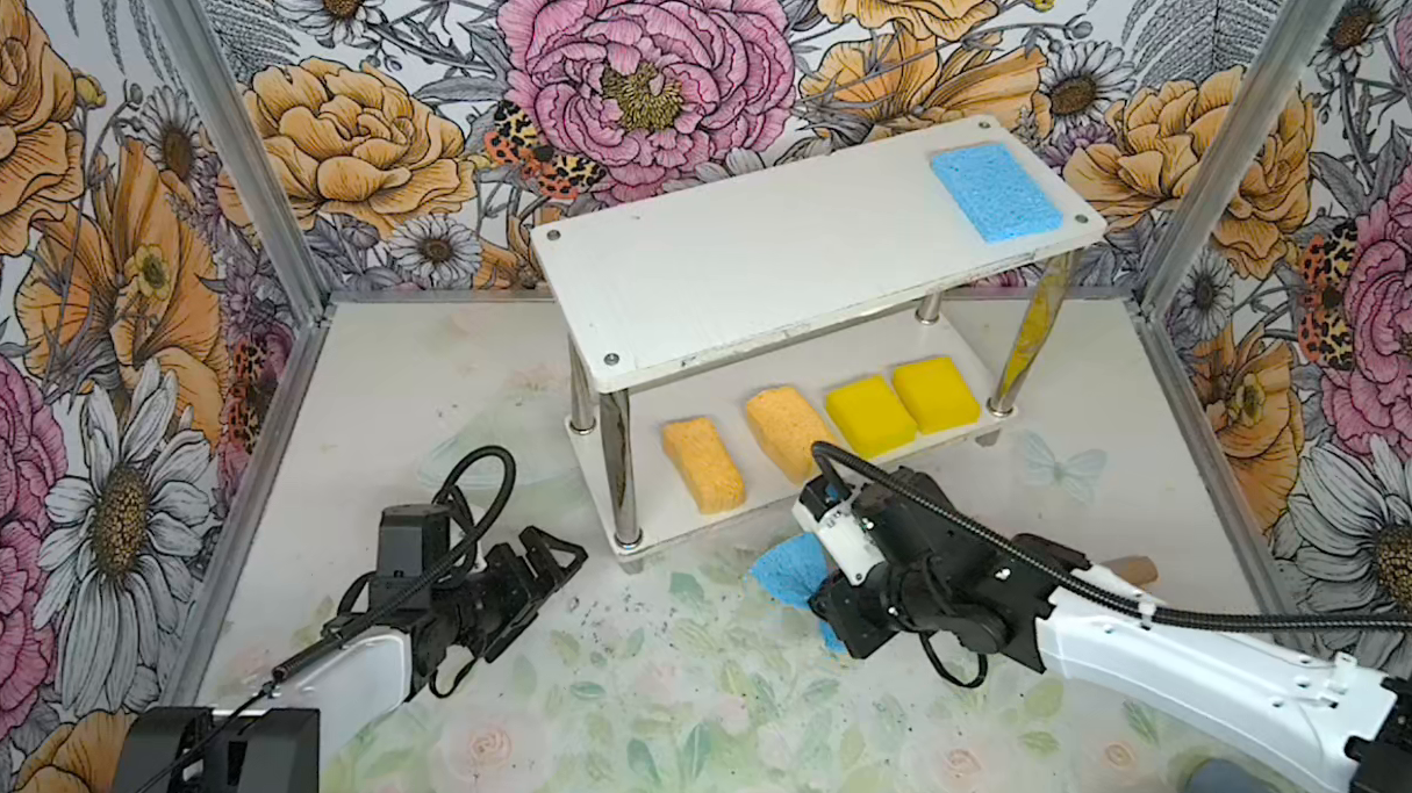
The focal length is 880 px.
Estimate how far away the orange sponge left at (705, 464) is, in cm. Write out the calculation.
Opposite edges: (679, 417), (731, 512)
Actual span ≈ 12.3 cm
Span in pixels = √((731 - 679)² + (512 - 417)²) = 108 px
Depth = focal length · actual span / span in pixels = 880 · 12.3 / 108 = 100.2 cm
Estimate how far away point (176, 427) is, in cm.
96.3
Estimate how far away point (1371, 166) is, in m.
0.890
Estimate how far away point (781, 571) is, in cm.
84.8
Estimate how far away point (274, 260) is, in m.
1.186
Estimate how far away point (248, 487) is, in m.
1.103
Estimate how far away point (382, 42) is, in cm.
99.9
